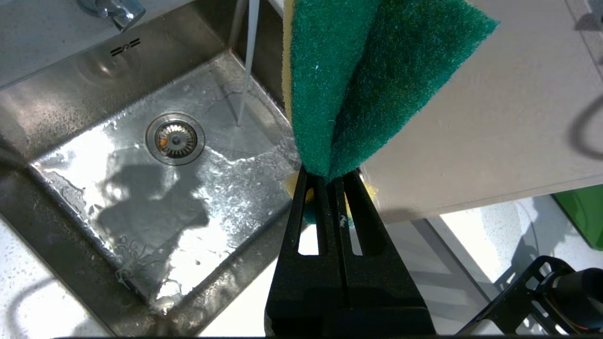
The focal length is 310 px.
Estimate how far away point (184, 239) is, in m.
0.597
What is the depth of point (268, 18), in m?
0.564
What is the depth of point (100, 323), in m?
0.345
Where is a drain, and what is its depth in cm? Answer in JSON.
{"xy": [175, 132], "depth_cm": 63.8}
